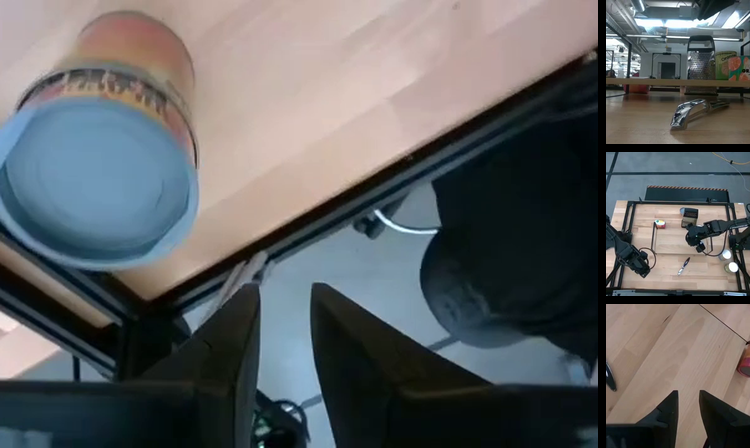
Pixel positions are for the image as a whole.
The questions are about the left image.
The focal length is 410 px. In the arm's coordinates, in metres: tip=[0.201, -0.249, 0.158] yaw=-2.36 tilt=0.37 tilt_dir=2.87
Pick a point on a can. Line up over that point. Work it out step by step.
Can: at (99, 164)
Spot straight below the gripper: (207, 85)
Error right in the picture ≈ -0.049 m
Error up in the picture ≈ 0.019 m (as if seen from straight overhead; perspective puts the point's pixel below the landing spot)
Picture right, in the arm's axes = (cos(yaw), sin(yaw)) = (cos(-2.36), sin(-2.36)) = (-0.710, -0.704)
Picture up, in the arm's axes = (-sin(yaw), cos(yaw)) = (0.704, -0.710)
Move = error right * picture right + error up * picture up = -0.049 * (-0.710, -0.704) + 0.019 * (0.704, -0.710) = (0.048, 0.021) m
Target = tip + move = (0.201, -0.249) + (0.048, 0.021) = (0.249, -0.228) m
Distance to move = sqrt(0.048^2 + 0.021^2) = 0.052 m
Lined up before the move (within 0.02 m)? 0.052 >= 0.02, so no
